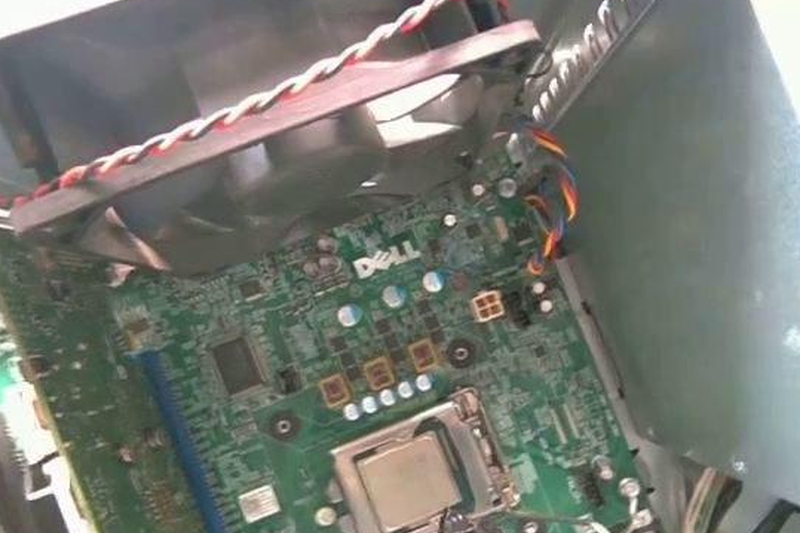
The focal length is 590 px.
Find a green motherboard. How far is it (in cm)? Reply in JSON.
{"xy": [275, 420], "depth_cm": 23.1}
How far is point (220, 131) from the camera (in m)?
0.091
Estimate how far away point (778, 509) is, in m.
0.230
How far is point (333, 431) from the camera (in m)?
0.233
